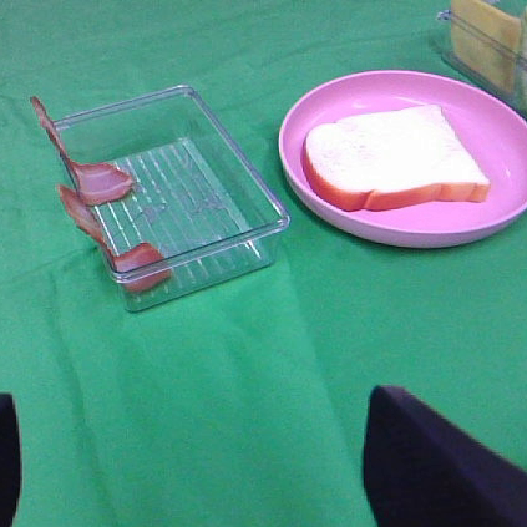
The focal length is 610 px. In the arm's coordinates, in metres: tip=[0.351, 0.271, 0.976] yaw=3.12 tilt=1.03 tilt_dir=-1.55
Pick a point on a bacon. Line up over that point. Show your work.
Bacon: at (101, 183)
Spot straight below the gripper: below the image
Offset right in the image ≈ -0.085 m
Offset up in the image ≈ 0.340 m
Image right, in the arm's axes = (cos(yaw), sin(yaw)) = (cos(3.12), sin(3.12)) = (-1.000, 0.022)
Image up, in the arm's axes = (-sin(yaw), cos(yaw)) = (-0.022, -1.000)
Move = offset right × image right + offset up × image up = -0.085 × (-1.000, 0.022) + 0.340 × (-0.022, -1.000) = (0.078, -0.342) m
Target = tip + move = (0.351, 0.271) + (0.078, -0.342) = (0.429, -0.071) m
Length of the move = √(0.078² + (-0.342)²) = 0.351 m
Lined up to begin with (within 0.02 m)? 0.351 ≥ 0.02, so no
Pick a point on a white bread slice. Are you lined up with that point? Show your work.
White bread slice: at (395, 158)
Spot straight below the gripper: below the image
Offset right in the image ≈ 0.161 m
Offset up in the image ≈ 0.337 m
Image right, in the arm's axes = (cos(yaw), sin(yaw)) = (cos(3.12), sin(3.12)) = (-1.000, 0.022)
Image up, in the arm's axes = (-sin(yaw), cos(yaw)) = (-0.022, -1.000)
Move = offset right × image right + offset up × image up = 0.161 × (-1.000, 0.022) + 0.337 × (-0.022, -1.000) = (-0.168, -0.333) m
Target = tip + move = (0.351, 0.271) + (-0.168, -0.333) = (0.183, -0.062) m
Length of the move = √((-0.168)² + (-0.333)²) = 0.373 m
Lined up (within 0.02 m)? 0.373 ≥ 0.02, so no
